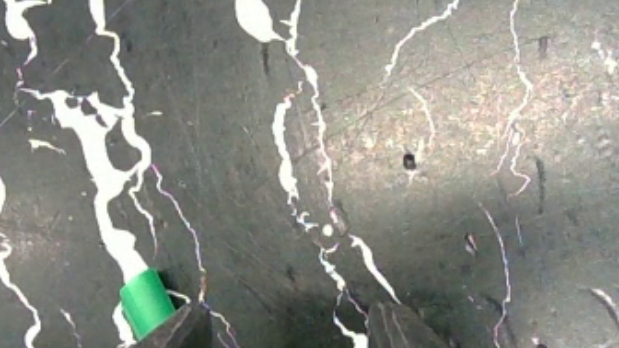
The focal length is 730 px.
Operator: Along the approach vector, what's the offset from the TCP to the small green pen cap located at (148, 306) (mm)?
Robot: ~26 millimetres
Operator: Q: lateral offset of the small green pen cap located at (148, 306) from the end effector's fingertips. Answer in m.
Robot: 0.039 metres to the left
